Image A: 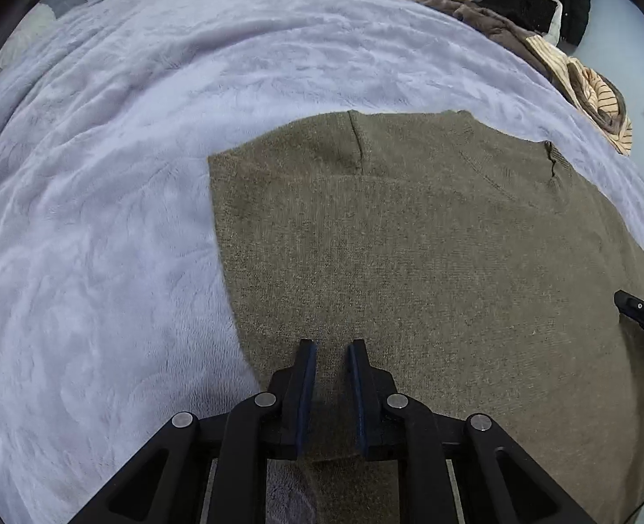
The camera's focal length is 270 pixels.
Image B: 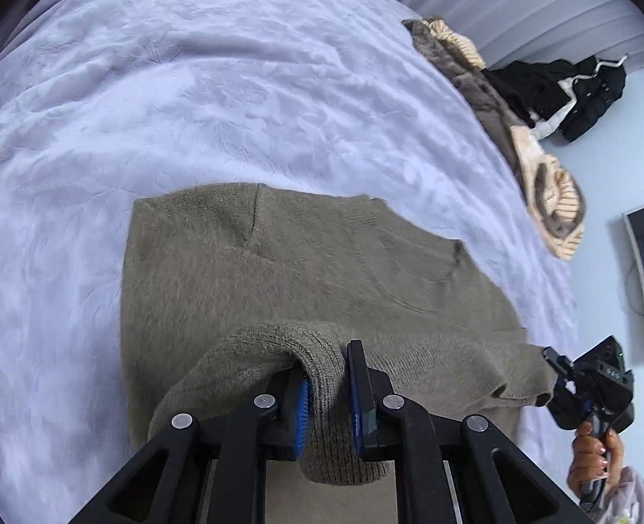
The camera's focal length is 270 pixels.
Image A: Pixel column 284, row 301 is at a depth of 117 millimeters.
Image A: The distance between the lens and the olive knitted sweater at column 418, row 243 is 135 millimeters.
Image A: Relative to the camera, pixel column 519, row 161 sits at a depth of 185 millimeters.
